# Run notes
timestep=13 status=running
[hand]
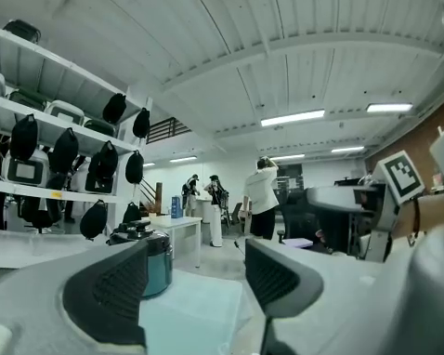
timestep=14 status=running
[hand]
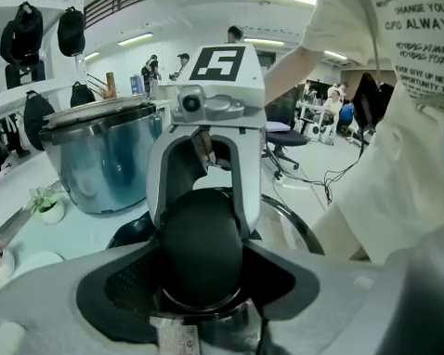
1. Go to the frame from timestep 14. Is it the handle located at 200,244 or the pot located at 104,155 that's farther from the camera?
The pot
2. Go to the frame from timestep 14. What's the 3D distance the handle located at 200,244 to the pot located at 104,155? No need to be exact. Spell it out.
Twenty centimetres
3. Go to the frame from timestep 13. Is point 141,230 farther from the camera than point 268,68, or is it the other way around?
Point 268,68
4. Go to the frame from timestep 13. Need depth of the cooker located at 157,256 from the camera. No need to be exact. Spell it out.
Forty-two centimetres
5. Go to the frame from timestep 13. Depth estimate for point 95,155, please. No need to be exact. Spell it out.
Sixty-seven centimetres
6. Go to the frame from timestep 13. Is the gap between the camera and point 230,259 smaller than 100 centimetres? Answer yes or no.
No
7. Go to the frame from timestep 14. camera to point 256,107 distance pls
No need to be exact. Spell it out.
Fourteen centimetres
